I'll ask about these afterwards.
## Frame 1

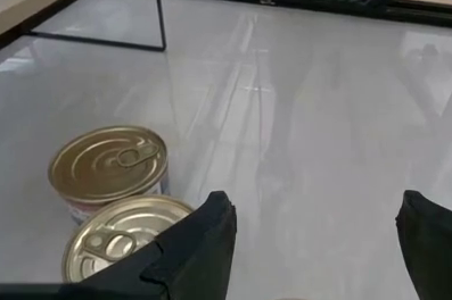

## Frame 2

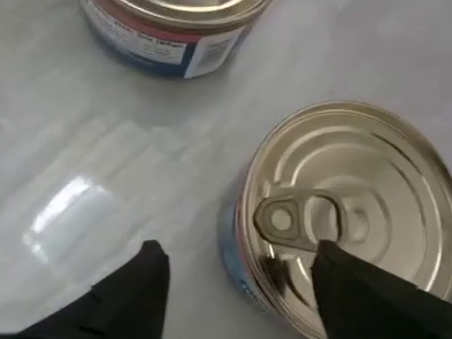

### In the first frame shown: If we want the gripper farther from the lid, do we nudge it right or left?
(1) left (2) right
(2) right

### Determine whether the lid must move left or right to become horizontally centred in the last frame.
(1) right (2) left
(2) left

